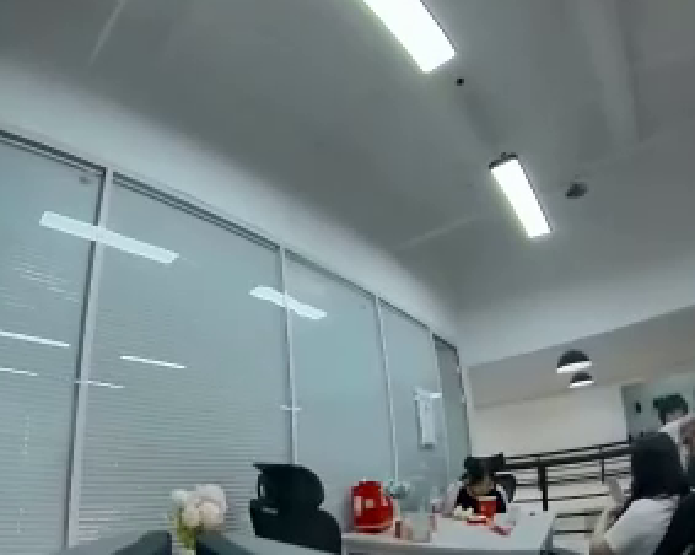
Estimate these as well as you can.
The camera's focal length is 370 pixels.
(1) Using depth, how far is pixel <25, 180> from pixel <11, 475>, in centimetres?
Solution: Around 114.2 centimetres.
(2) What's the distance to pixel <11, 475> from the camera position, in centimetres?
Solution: Around 68.8 centimetres.
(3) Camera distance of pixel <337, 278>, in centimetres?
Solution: Around 278.6 centimetres.
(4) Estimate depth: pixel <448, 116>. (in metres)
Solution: Around 3.381 metres.
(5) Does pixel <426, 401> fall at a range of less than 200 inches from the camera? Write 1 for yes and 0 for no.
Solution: 1
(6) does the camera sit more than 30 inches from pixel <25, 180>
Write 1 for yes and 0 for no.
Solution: 1
